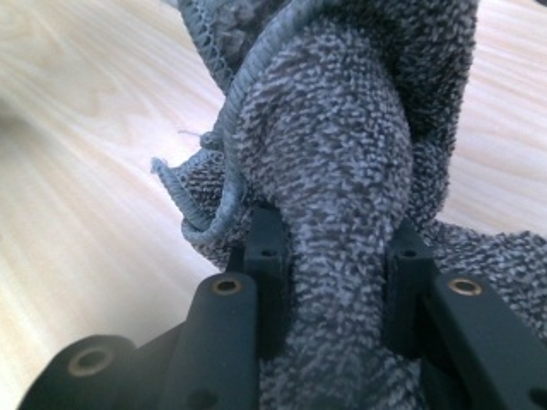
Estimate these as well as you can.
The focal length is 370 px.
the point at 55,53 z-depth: 11.3 inches
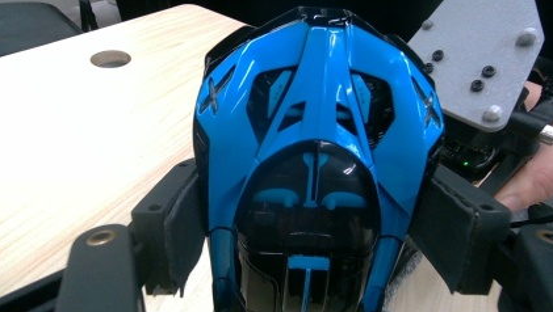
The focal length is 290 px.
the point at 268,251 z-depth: 3.1 inches
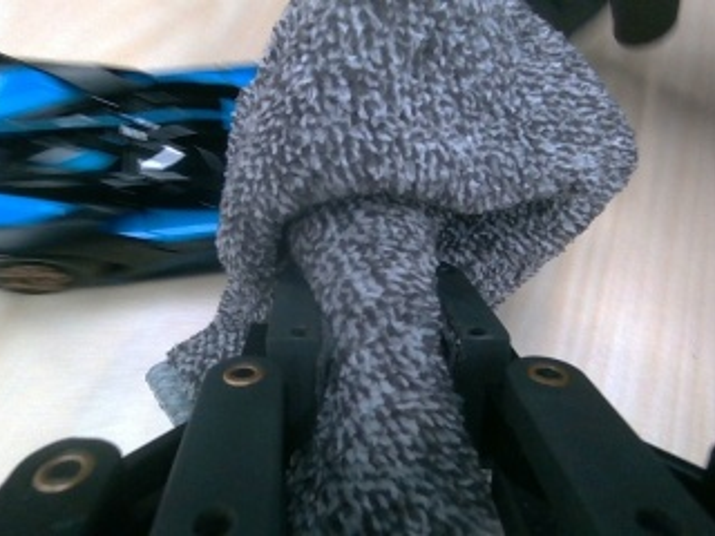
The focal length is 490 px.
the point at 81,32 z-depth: 7.1 inches
